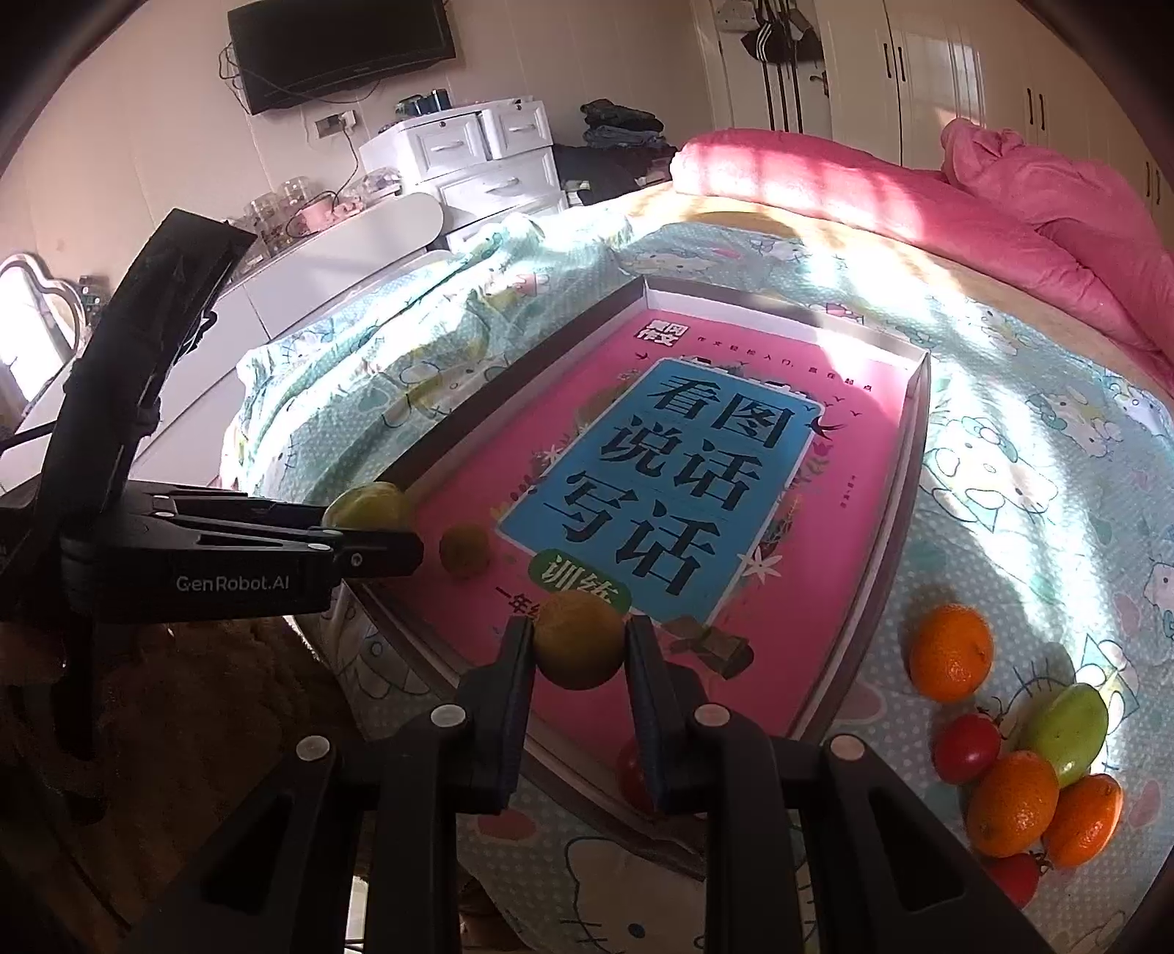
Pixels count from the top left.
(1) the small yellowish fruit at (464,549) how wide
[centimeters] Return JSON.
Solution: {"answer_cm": 2.4}
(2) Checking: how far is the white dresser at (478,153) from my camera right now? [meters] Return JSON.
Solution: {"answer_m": 1.052}
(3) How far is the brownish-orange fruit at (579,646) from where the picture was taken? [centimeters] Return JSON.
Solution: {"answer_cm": 10.7}
